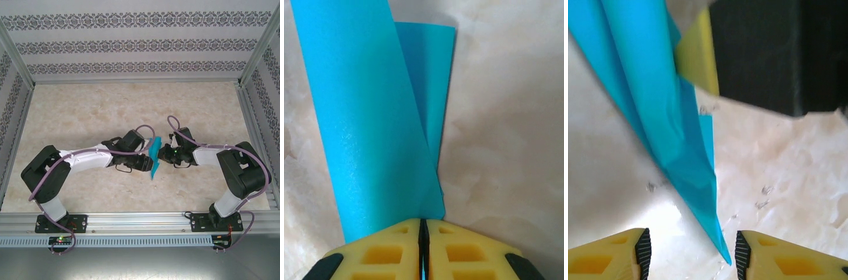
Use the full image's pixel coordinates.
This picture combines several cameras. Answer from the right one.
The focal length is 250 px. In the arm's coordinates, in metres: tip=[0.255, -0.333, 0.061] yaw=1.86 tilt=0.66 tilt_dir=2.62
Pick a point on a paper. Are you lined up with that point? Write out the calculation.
Paper: at (664, 105)
Spot straight below the gripper: (652, 213)
Error right in the image ≈ 0.001 m
Error up in the image ≈ 0.055 m
Image right, in the arm's axes = (cos(yaw), sin(yaw)) = (cos(1.86), sin(1.86)) = (-0.285, 0.958)
Image up, in the arm's axes = (-sin(yaw), cos(yaw)) = (-0.958, -0.285)
Move = error right × image right + error up × image up = 0.001 × (-0.285, 0.958) + 0.055 × (-0.958, -0.285) = (-0.053, -0.015) m
Target = tip + move = (0.255, -0.333) + (-0.053, -0.015) = (0.202, -0.348) m
Distance to move = √((-0.053)² + (-0.015)²) = 0.055 m
Lined up (within 0.02 m)? 0.055 ≥ 0.02, so no
